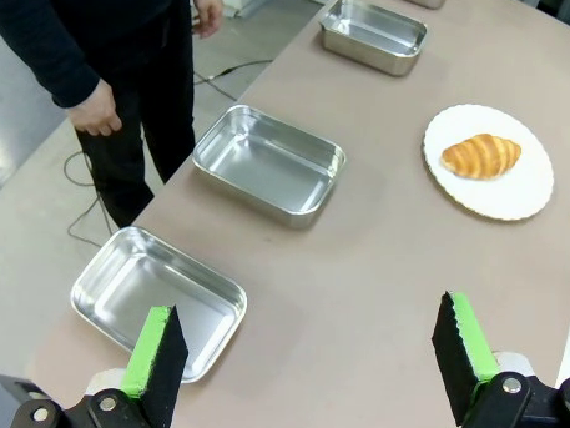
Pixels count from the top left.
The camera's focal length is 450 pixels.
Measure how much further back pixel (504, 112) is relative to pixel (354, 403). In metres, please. around 0.248 meters
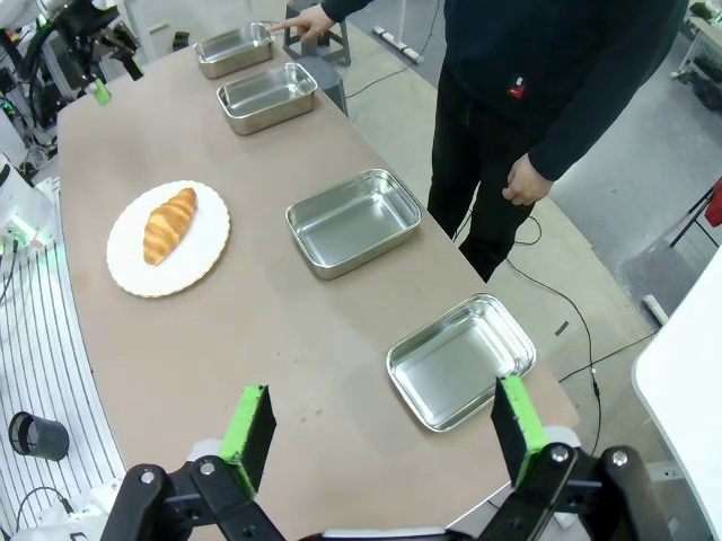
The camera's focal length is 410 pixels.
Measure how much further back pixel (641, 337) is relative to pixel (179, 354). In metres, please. around 0.976 meters
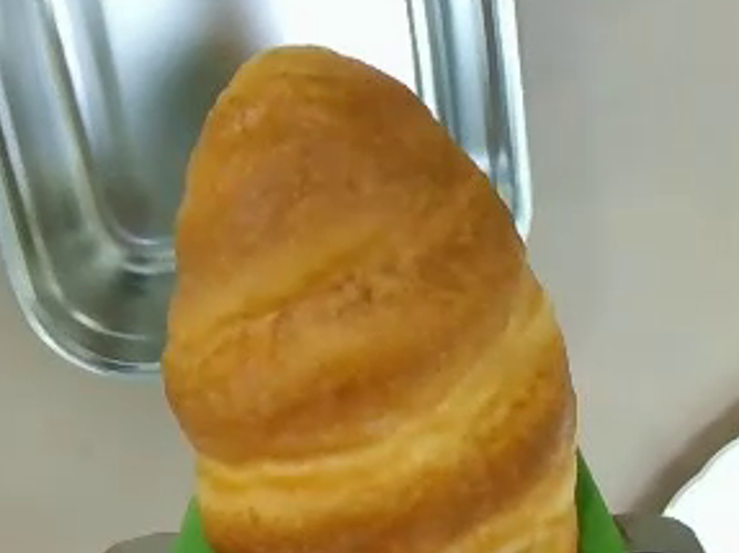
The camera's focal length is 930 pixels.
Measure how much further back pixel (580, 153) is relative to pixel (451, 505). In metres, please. around 0.181 meters
